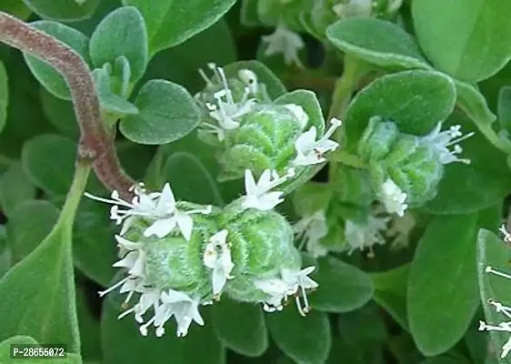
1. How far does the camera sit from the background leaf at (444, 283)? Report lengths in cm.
roughly 13.4 centimetres
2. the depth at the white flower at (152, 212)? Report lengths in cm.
roughly 11.6 centimetres
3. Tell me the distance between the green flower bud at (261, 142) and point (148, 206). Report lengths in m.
roughly 0.009 metres
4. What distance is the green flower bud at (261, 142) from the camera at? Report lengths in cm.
roughly 11.8 centimetres
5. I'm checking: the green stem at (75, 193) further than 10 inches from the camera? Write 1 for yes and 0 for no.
0
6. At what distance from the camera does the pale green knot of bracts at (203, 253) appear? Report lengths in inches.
roughly 4.4 inches
